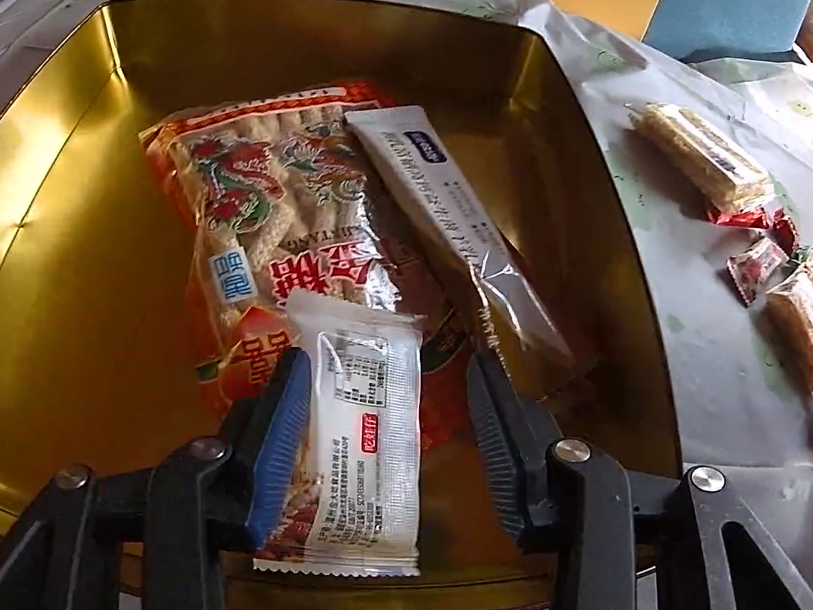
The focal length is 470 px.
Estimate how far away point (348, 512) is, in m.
0.117
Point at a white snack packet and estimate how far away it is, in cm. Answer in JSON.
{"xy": [353, 492], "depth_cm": 12.1}
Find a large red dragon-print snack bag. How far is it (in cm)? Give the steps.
Pixel: (277, 190)
Edges: (188, 307), (419, 254)
Apparent size = √((419 - 188)² + (307 - 254)²) = 237 px
True size ≈ 9.6 cm
Depth = focal length · true size / apparent size = 470 · 9.6 / 237 = 19.0 cm
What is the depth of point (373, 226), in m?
0.196
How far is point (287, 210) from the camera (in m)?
0.189
